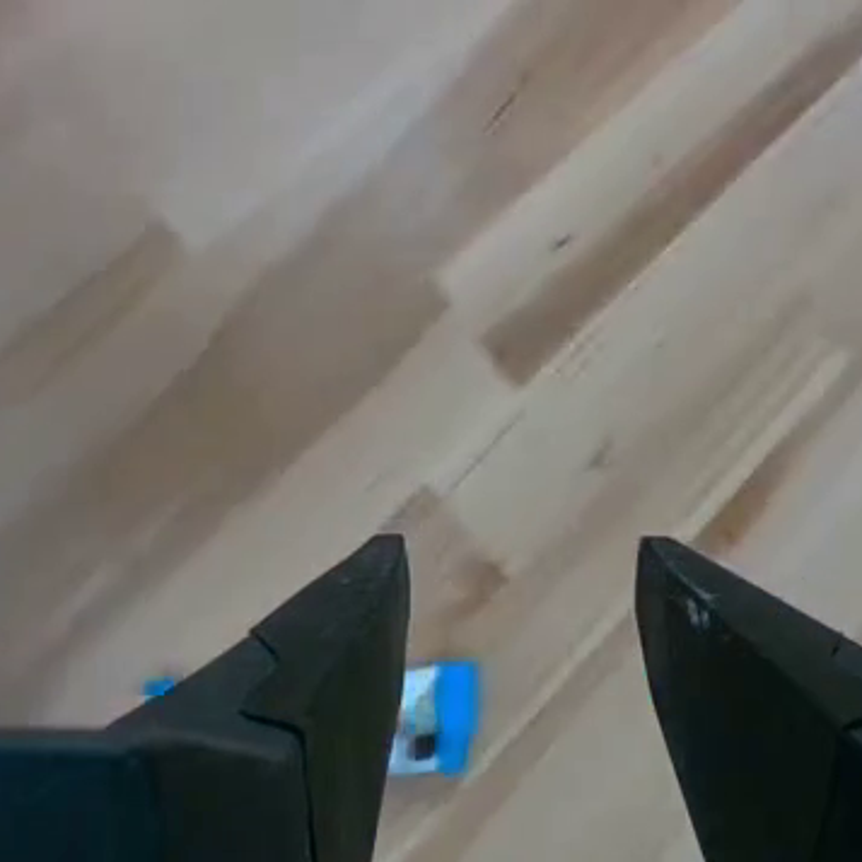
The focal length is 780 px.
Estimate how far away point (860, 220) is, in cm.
29.1
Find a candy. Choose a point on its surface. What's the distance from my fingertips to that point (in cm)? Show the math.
Where the fingertips would meet: pixel (531, 577), depth ~ 11.0 cm
Candy: pixel (435, 720), depth ~ 23.4 cm
Forward = object depth - fingertip depth = 23.4 - 11.0 = 12.4 cm
Right of the fingertips ~ -1.7 cm
Down from the fingertips ~ 6.5 cm
Total distance = sqrt(forward**2 + right**2 + down**2) = sqrt(12.4**2 + (-1.7)**2 + 6.5**2) = 14.1 cm
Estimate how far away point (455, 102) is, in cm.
21.9
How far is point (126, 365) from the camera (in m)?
0.195
